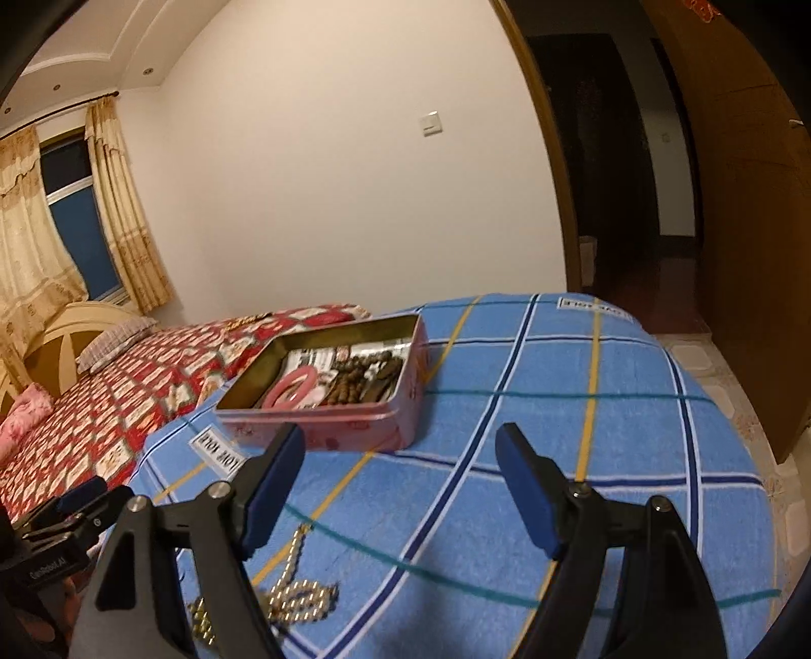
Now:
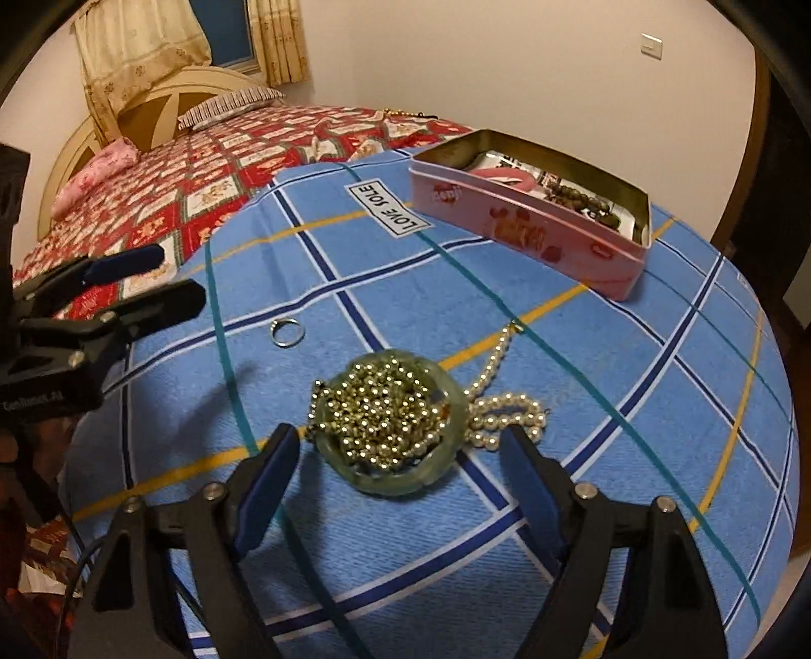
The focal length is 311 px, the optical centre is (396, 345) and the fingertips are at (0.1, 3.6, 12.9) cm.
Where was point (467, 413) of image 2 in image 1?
[275, 603]
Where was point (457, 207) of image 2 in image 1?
[256, 436]
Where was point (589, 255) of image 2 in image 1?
[354, 432]
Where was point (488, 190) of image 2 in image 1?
[267, 418]
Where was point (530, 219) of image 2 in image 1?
[301, 427]
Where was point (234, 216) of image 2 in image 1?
[131, 480]
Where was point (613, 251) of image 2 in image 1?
[365, 421]
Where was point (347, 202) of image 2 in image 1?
[192, 457]
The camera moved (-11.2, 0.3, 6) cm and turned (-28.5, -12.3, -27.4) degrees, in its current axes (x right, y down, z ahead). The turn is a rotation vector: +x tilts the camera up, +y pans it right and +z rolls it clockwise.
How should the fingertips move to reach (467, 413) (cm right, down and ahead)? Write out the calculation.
Match in image 1: (275, 603)
Lens distortion: too large to triangulate
Depth ≈ 11.7 cm
Right of the camera = (x - centre x) * depth / focal length = (467 - 396) * 11.7 / 311 = 2.7 cm
Down from the camera = (y - centre y) * depth / focal length = (413 - 345) * 11.7 / 311 = 2.6 cm
From the fingertips = (right, down, depth) - fingertips = (2.7, 2.6, 11.7) - (0.1, 3.6, 12.9) = (2.6, -1.0, -1.2) cm
Between the fingers? maybe
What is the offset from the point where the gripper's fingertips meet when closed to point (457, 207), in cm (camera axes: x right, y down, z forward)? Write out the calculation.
Match in image 1: (256, 436)
Lens distortion: too large to triangulate
Depth ≈ 22.1 cm
Right of the camera ≈ 4.7 cm
Down from the camera ≈ -10.7 cm
From the fingertips = (right, down, depth) - fingertips = (4.7, -10.7, 22.1) - (0.1, 3.6, 12.9) = (4.6, -14.3, 9.2) cm
Between the fingers? no
